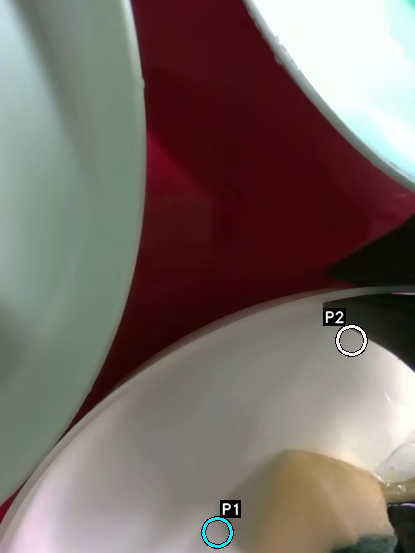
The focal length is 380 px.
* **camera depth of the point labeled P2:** 106 millimeters
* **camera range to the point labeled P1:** 118 millimeters
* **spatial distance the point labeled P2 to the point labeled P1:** 76 millimeters
